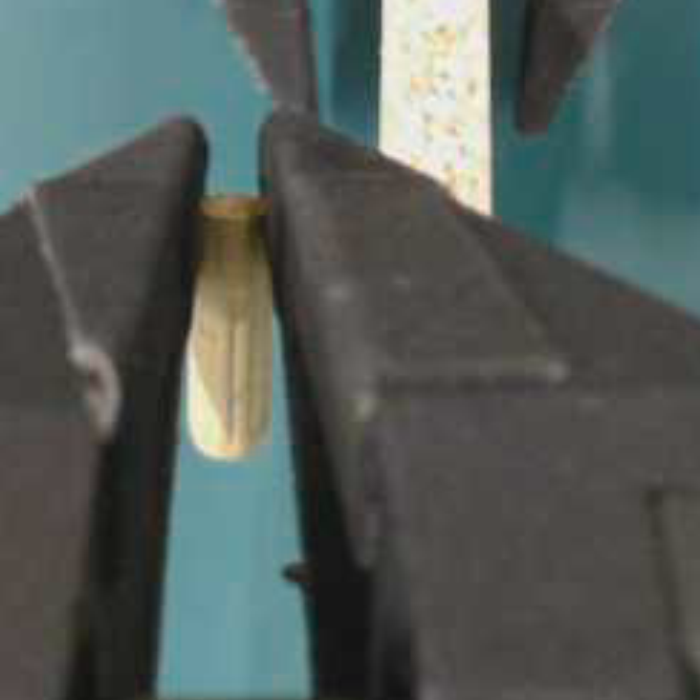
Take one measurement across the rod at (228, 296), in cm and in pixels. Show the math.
Actual size ≈ 2.1 cm
Edges: (228, 196), (228, 460)
Size in the image = 460 - 196 = 264 px
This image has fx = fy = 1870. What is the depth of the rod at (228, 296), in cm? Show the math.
Distance = focal length · actual size / size in the image = 1870 · 2.1 / 264 = 14.9 cm
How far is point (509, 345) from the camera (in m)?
0.097
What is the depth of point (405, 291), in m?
0.107
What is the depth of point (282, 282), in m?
0.142
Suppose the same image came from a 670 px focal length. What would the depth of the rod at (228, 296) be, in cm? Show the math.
Distance = focal length · actual size / size in the image = 670 · 2.1 / 264 = 5.3 cm
